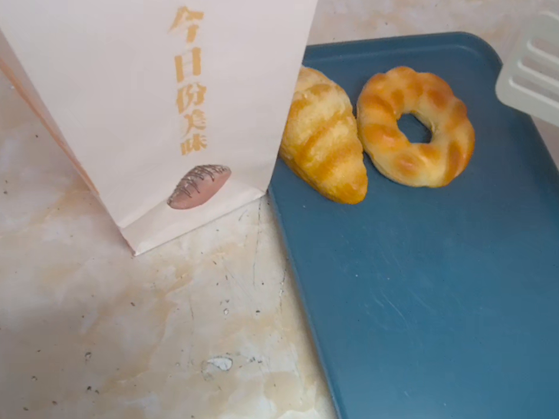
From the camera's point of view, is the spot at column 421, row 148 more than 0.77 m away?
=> No
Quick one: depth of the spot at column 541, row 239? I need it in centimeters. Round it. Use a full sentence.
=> Along the camera's viewing axis, the spot at column 541, row 239 is 34 cm out.
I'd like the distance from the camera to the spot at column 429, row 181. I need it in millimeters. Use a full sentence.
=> Looking through the camera, the spot at column 429, row 181 is about 321 mm away.
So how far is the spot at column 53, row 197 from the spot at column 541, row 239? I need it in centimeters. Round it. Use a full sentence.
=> A straight line from the spot at column 53, row 197 to the spot at column 541, row 239 would be 39 cm long.
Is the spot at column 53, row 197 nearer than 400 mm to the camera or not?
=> Yes
